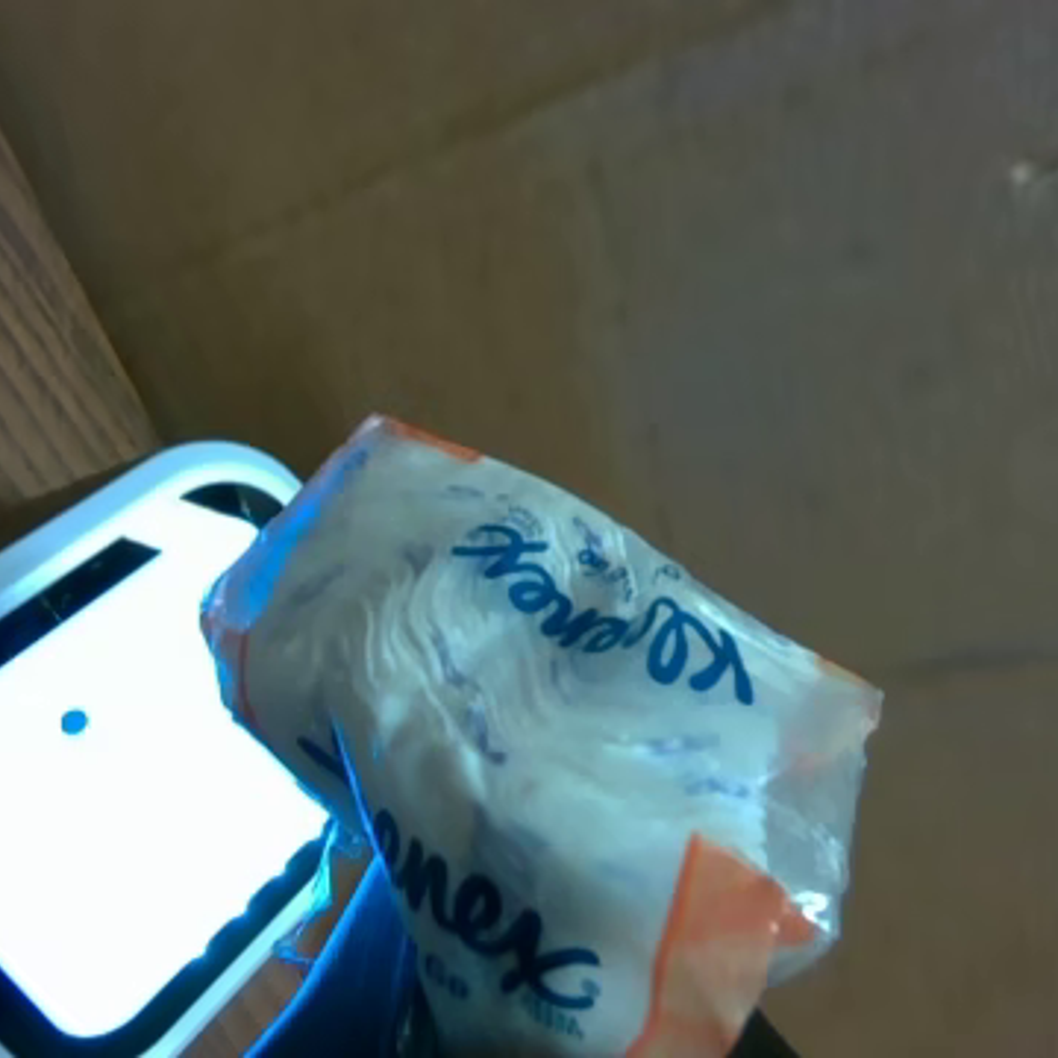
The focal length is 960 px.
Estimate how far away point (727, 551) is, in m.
0.223
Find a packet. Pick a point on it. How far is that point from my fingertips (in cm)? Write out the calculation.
Where the fingertips would meet: at (521, 875), depth ≈ 9.5 cm
Packet: at (580, 747), depth ≈ 7.2 cm
Forward = object depth − fingertip depth = 7.2 − 9.5 = -2.3 cm
Right of the fingertips ≈ 0.5 cm
Down from the fingertips ≈ -1.8 cm
Total distance = √(forward² + right² + down²) = √((-2.3)² + 0.5² + (-1.8)²) = 3.0 cm
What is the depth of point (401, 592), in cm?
7.8
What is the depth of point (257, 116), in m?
0.219
